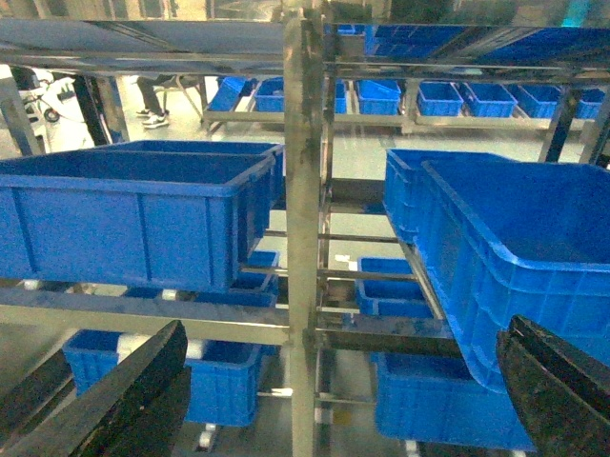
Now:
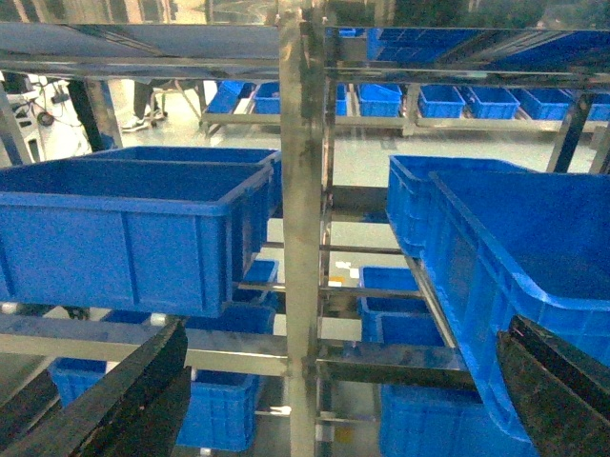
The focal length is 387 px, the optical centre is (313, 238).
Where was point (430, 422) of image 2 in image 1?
[423, 397]
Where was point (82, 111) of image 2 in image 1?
[87, 108]
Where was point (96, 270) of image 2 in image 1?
[112, 249]
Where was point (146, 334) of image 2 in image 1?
[158, 308]
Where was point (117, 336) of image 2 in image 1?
[132, 309]
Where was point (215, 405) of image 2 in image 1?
[220, 381]
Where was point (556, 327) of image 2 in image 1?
[524, 287]
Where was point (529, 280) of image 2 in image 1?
[504, 248]
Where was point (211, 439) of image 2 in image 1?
[215, 415]
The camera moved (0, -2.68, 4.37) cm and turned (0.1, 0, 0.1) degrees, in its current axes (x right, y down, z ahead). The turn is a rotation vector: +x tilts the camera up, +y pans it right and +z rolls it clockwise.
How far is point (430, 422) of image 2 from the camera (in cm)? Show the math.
Same point in image 1: (423, 397)
Lens distortion: small
Corrected for the turn = (423, 397) rotated by (-0.1, 0, -0.1) degrees = (423, 398)
Shift in y = 398 − 422 = -24 px
Pixels from centre = 398 − 238 = 160 px
Depth = (focal length × move down − pixels from centre × move ahead) / shift = (387 × (-2.68) − 160 × 4.37) / (-24) = (-1037.16 − 699.2) / (-24) = -1736.36 / (-24) = 72.3 cm
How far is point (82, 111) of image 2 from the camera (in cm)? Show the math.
Same point in image 1: (87, 108)
Lens distortion: small
Corrected for the turn = (87, 108) rotated by (-0.1, 0, -0.1) degrees = (87, 109)
Shift in x = 87 − 82 = 5 px, too small to triangulate
Depth by eye ≈ 106.2 cm
